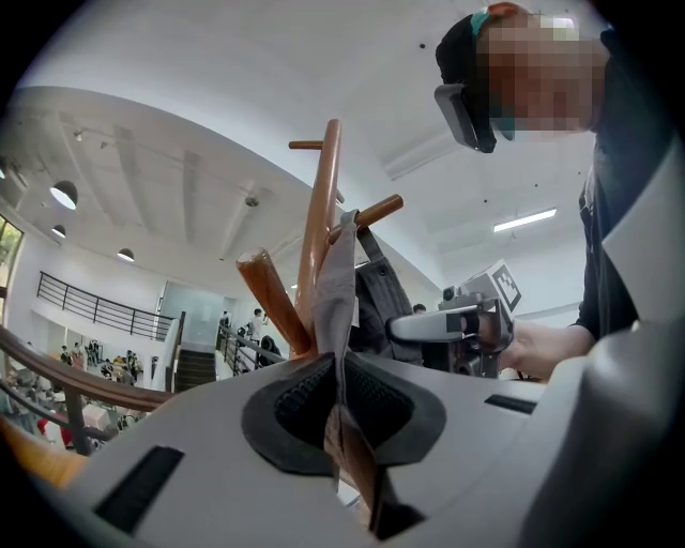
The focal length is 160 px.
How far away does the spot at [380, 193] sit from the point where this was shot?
The depth is 1.8 m.
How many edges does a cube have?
Twelve edges
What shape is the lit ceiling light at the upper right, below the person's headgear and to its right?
It is a long, thin straight bar.
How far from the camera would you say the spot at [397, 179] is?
2.1 m from the camera.
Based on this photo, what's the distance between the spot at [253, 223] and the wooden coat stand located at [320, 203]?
Around 4.0 m, point to point.
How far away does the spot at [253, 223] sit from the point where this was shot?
3.4 m or so.
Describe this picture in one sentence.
A gripper's jaws are close to some fabric hanging on a wooden rack with pegs, while a person in dark clothes stands to the right in a large white indoor space.
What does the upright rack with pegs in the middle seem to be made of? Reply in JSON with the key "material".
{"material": "wood"}
